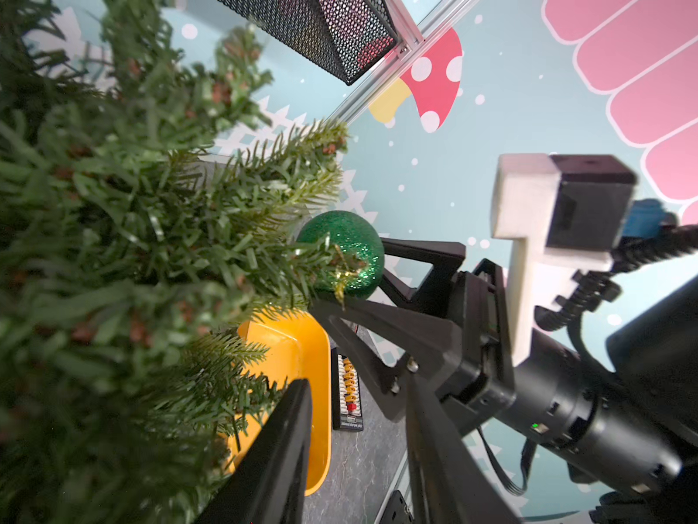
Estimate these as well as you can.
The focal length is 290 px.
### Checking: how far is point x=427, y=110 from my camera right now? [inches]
26

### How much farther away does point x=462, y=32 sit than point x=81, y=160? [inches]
21

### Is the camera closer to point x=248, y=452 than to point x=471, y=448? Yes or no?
yes

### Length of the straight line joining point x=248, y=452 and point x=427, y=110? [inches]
29

